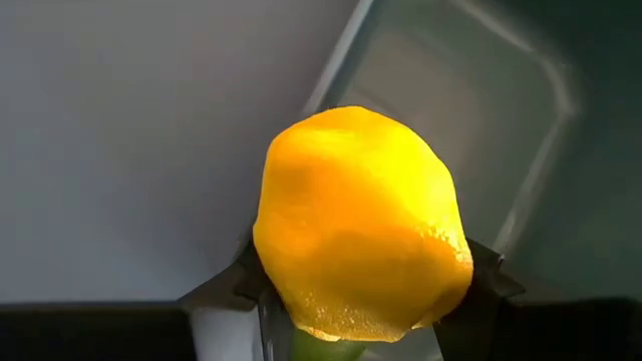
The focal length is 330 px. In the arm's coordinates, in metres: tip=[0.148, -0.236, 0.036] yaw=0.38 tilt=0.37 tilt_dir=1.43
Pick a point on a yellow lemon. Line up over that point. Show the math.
Yellow lemon: at (362, 226)
Spot straight below the gripper: (352, 235)
Offset right in the picture: about -0.009 m (measured in the arm's xy plane; from this camera angle, the point appears right of the landing spot)
Offset up in the picture: about 0.010 m
Picture right, in the arm's axes = (cos(yaw), sin(yaw)) = (cos(0.38), sin(0.38)) = (0.929, 0.371)
Picture up, in the arm's axes = (-sin(yaw), cos(yaw)) = (-0.371, 0.929)
Move = offset right * picture right + offset up * picture up = -0.009 * (0.929, 0.371) + 0.010 * (-0.371, 0.929) = (-0.012, 0.006) m
Goal = tip + move = (0.148, -0.236) + (-0.012, 0.006) = (0.136, -0.230) m
Length of the move = sqrt((-0.012)^2 + 0.006^2) = 0.013 m
Already lined up (within 0.02 m)? 0.013 < 0.02, so yes
